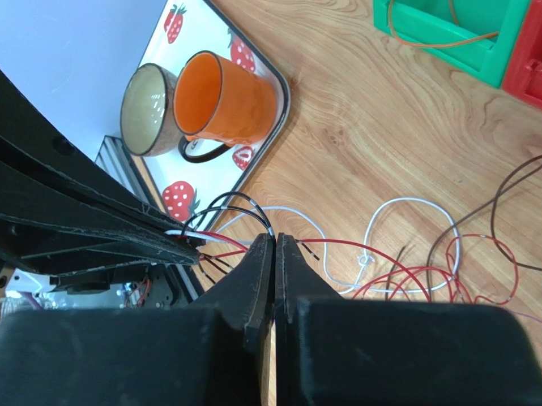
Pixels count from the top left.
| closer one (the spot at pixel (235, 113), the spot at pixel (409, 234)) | The spot at pixel (409, 234). |
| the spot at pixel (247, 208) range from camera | 0.45 metres. |
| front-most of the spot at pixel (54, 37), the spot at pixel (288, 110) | The spot at pixel (288, 110). |
